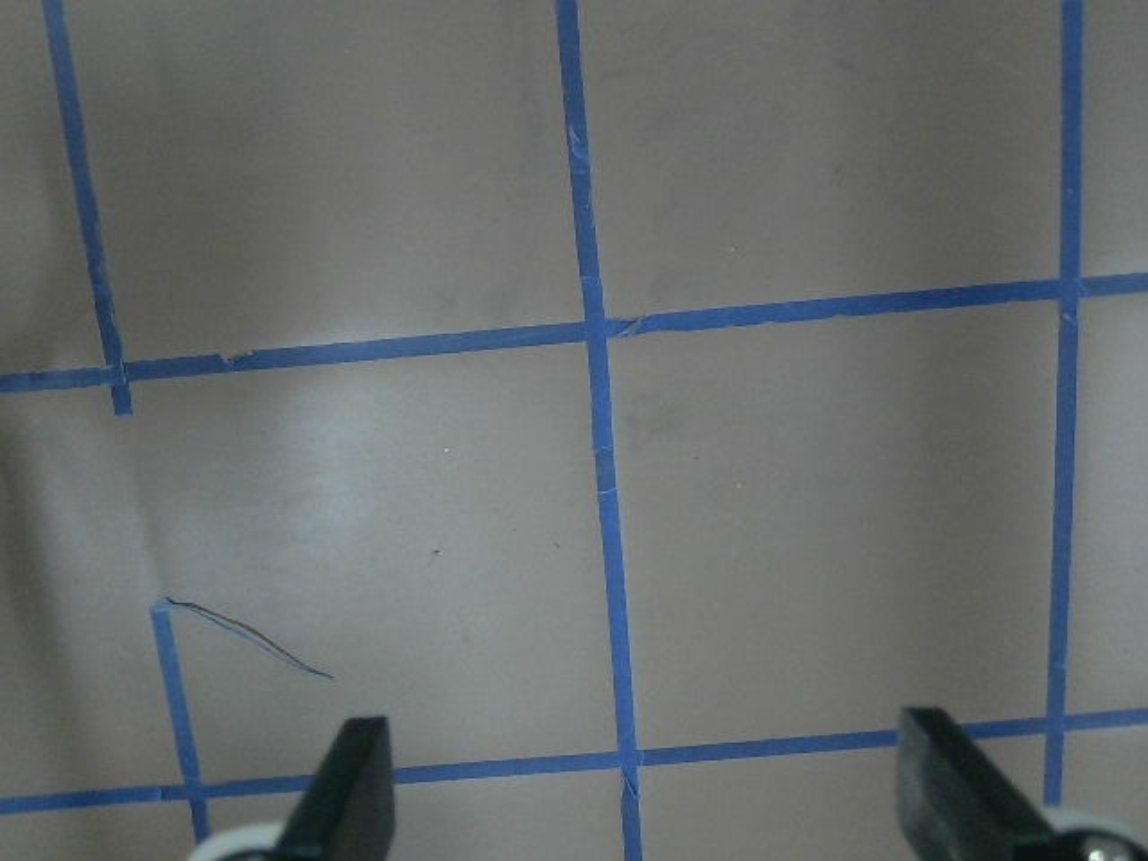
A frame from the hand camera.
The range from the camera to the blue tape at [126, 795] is 47 cm.
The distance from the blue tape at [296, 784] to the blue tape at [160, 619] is 12 cm.
